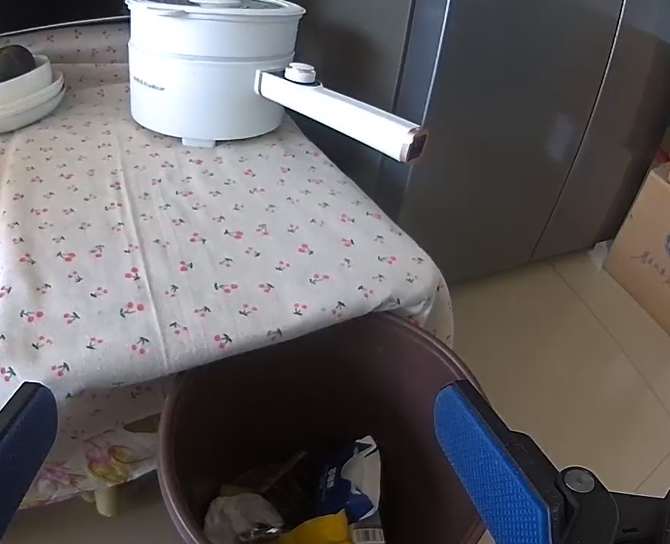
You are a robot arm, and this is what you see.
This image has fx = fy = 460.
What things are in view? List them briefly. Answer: White pot, cherry-print tablecloth, trash bin, stacked white dishes, cardboard box, grey cabinet or fridge
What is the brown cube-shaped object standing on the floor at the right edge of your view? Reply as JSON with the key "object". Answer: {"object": "cardboard box"}
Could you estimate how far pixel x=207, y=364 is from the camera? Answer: It's about 33.1 centimetres away.
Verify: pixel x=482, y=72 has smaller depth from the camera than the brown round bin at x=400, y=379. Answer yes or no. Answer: no
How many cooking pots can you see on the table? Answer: I can see one cooking pot on the table.
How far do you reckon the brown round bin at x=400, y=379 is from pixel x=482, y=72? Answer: The distance is about 40.8 centimetres.
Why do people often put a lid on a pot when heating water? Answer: A lid traps heat and steam, so the water boils faster.
